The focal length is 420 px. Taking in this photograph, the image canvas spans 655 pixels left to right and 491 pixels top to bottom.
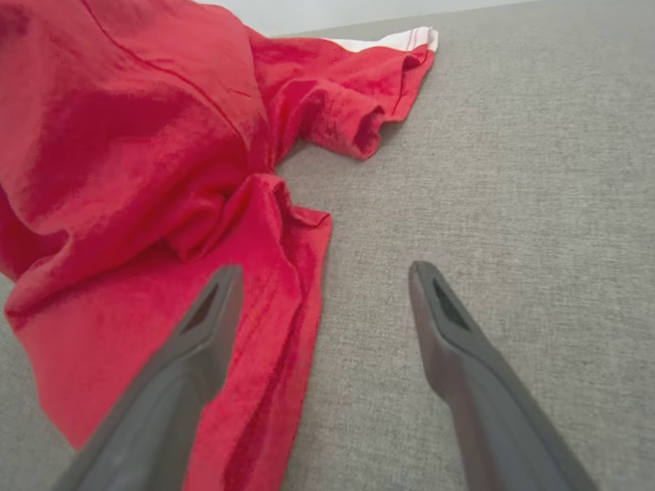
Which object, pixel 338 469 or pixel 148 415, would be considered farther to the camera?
pixel 338 469

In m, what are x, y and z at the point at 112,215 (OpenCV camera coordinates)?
(-0.080, -0.011, 0.158)

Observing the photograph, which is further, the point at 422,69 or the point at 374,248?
the point at 422,69

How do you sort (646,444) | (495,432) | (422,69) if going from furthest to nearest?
(422,69) > (646,444) > (495,432)

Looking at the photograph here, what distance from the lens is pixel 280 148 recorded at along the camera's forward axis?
0.224 meters

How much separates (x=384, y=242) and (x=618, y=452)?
0.103 m

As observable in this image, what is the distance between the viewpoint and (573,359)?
0.120 m

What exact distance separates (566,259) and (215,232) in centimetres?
14.2

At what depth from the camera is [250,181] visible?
0.606ft

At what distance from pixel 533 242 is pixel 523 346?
4.2 centimetres

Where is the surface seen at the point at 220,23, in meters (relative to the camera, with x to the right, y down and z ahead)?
(-0.054, -0.113, 0.218)

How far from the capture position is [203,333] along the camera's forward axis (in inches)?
3.37

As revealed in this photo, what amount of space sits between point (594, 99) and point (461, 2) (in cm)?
41.4

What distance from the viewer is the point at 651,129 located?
0.567 ft

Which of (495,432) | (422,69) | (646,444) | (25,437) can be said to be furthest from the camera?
(422,69)

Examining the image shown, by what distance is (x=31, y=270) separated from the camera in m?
0.173

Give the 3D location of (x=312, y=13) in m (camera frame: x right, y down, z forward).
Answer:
(-0.019, -0.330, 0.604)

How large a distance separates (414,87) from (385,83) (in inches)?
0.67

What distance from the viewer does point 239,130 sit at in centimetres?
18.3

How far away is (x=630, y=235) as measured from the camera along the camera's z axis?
14.1 centimetres

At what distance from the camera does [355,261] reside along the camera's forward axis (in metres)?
0.168

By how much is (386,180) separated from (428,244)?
4.5 cm
